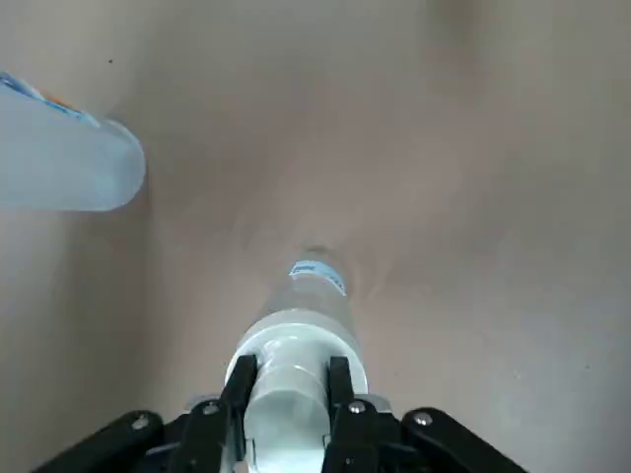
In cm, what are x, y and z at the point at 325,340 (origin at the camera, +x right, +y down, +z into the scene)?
(0.4, 4.1, 15.2)

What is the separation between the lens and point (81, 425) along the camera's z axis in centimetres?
38.0

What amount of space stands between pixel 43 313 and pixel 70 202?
16.1 cm

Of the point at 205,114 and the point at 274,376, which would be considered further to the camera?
the point at 205,114

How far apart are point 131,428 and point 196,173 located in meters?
0.29

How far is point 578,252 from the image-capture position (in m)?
0.38

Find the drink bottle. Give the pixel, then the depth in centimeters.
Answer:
[70,157], 26.0 centimeters

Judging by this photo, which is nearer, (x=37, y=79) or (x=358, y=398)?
(x=358, y=398)

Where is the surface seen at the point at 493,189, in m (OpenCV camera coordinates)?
(0.172, -0.047, 0.371)

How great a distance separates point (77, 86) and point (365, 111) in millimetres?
272

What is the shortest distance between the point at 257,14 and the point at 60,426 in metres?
0.45

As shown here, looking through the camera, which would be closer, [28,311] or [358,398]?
[358,398]

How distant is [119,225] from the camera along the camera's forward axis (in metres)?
0.37

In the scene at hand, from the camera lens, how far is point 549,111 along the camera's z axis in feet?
1.20

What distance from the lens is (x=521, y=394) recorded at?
1.270ft

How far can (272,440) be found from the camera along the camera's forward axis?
0.12 m

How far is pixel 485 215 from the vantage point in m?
0.37

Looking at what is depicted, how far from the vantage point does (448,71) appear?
1.188ft
